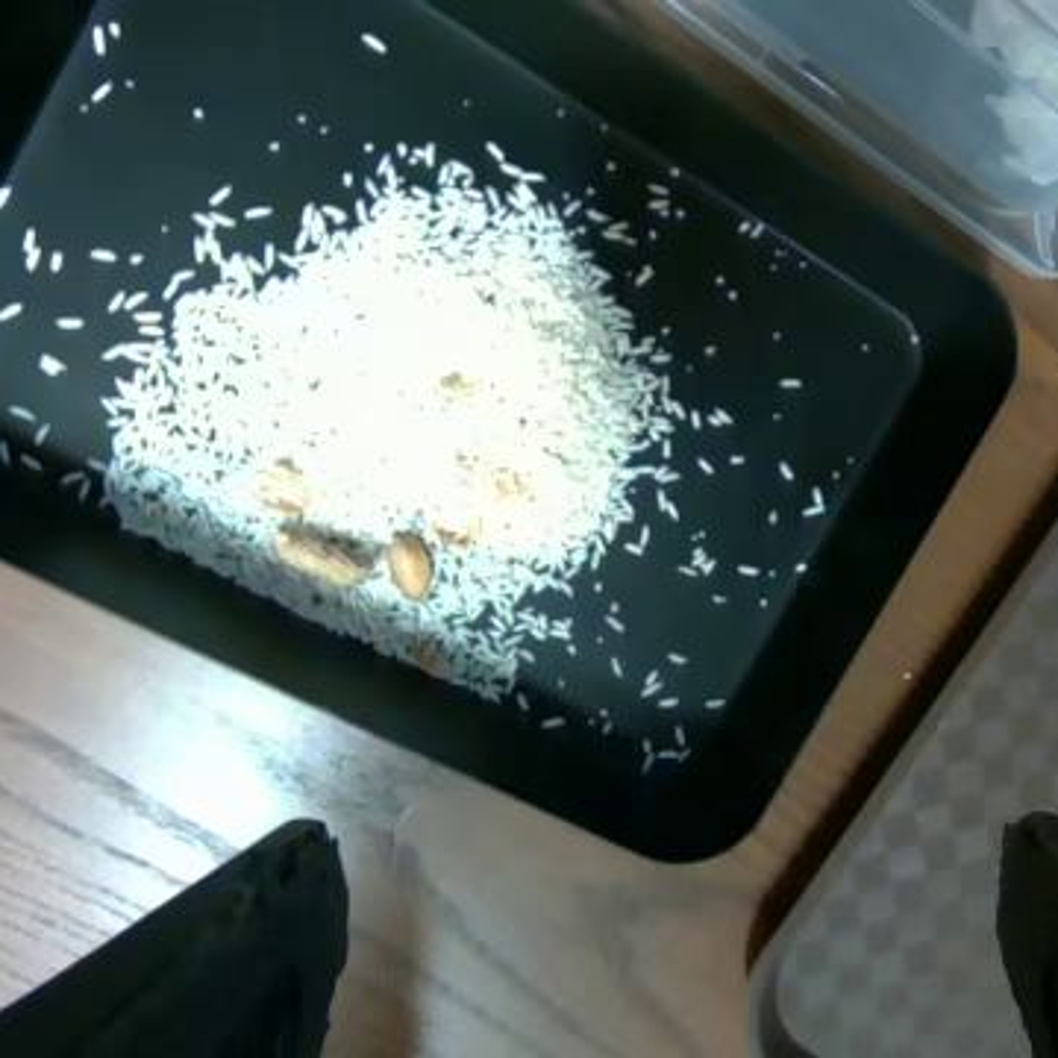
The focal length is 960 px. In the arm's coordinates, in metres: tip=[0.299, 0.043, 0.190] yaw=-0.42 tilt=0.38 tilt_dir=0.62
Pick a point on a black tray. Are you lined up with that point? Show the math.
Black tray: at (900, 409)
Spot straight below the gripper: (530, 556)
Error right in the image ~ 0.115 m
Error up in the image ~ 0.044 m
Image right, in the arm's axes = (cos(yaw), sin(yaw)) = (cos(-0.42), sin(-0.42)) = (0.913, -0.408)
Image up, in the arm's axes = (-sin(yaw), cos(yaw)) = (0.408, 0.913)
Move = error right * image right + error up * image up = 0.115 * (0.913, -0.408) + 0.044 * (0.408, 0.913) = (0.123, -0.007) m
New position = tip + move = (0.299, 0.043) + (0.123, -0.007) = (0.422, 0.036) m
Length of the move = sqrt(0.123**2 + (-0.007)**2) = 0.123 m
Lined up (within 0.02 m)? 0.123 >= 0.02, so no
